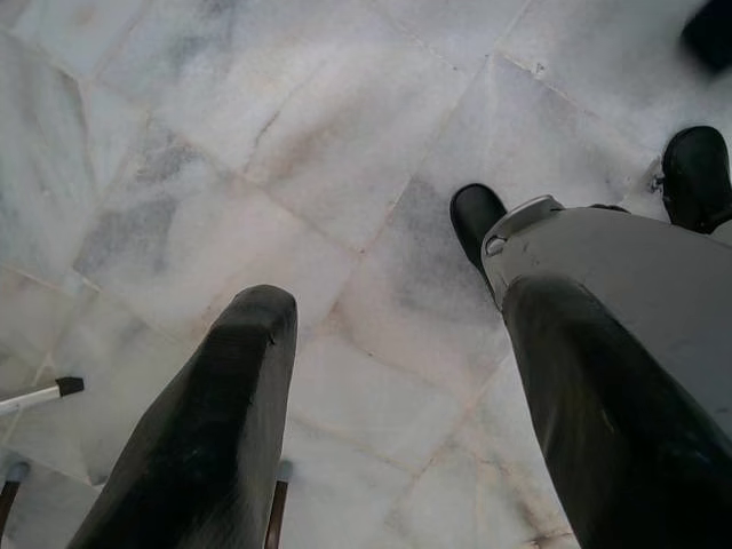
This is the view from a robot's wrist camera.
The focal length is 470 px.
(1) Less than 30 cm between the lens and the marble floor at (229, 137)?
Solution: Nope.
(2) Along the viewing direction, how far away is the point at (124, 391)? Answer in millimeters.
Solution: Around 727 mm.
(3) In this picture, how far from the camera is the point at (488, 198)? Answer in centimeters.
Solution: Around 59.6 cm.
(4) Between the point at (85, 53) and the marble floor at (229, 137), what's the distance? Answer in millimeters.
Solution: Around 227 mm.
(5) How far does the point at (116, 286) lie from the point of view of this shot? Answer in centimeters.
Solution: Around 69.2 cm.
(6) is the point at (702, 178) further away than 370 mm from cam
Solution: Yep.
